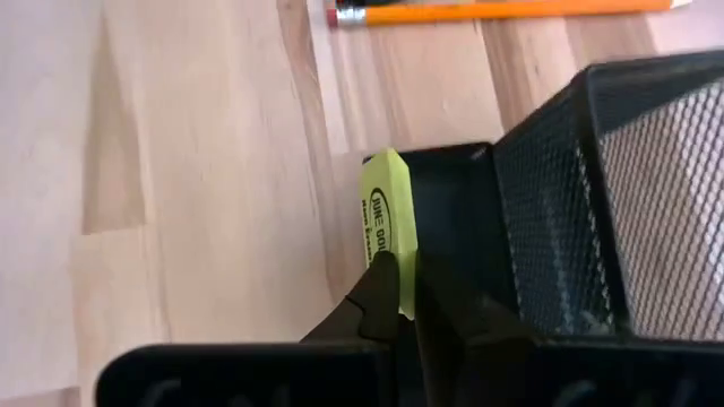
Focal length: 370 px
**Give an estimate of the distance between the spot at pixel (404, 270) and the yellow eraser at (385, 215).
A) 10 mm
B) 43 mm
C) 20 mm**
C

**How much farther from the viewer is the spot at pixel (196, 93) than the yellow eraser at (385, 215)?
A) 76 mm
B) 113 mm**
A

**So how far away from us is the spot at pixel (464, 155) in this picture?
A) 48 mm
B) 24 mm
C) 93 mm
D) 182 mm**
D

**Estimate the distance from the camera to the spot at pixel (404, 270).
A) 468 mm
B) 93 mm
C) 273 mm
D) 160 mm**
B

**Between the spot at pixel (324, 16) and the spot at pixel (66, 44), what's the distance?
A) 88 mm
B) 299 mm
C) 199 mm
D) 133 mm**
D

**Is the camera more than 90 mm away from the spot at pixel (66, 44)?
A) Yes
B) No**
A

